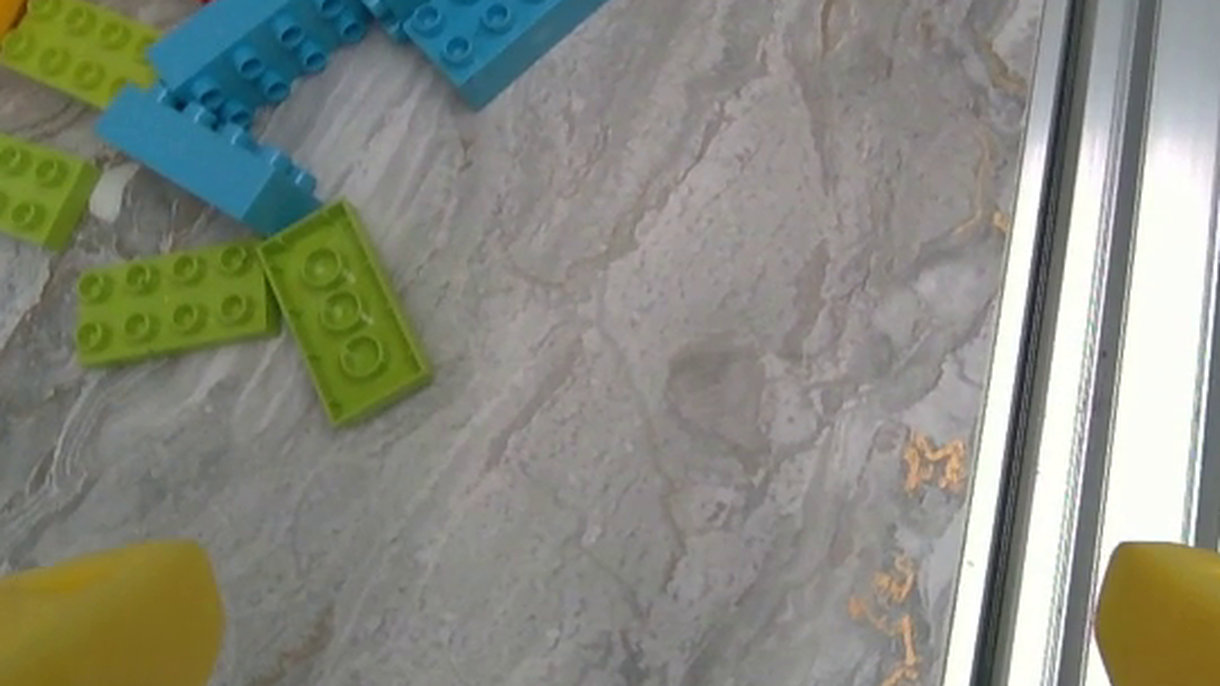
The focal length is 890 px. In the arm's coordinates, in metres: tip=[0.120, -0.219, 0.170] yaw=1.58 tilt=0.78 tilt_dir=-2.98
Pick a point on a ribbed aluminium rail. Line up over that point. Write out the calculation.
Ribbed aluminium rail: pixel (1196, 170)
Spot straight below the gripper: (742, 569)
Error right in the picture ≈ 0.137 m
Error up in the picture ≈ 0.111 m
Picture right, in the arm's axes = (cos(yaw), sin(yaw)) = (cos(1.58), sin(1.58)) = (-0.009, 1.000)
Picture up, in the arm's axes = (-sin(yaw), cos(yaw)) = (-1.000, -0.009)
Move = error right * picture right + error up * picture up = 0.137 * (-0.009, 1.000) + 0.111 * (-1.000, -0.009) = (-0.112, 0.136) m
New position = tip + move = (0.120, -0.219) + (-0.112, 0.136) = (0.008, -0.083) m
Distance to move = sqrt((-0.112)^2 + 0.136^2) = 0.176 m
Already lined up (within 0.02 m)? 0.176 >= 0.02, so no
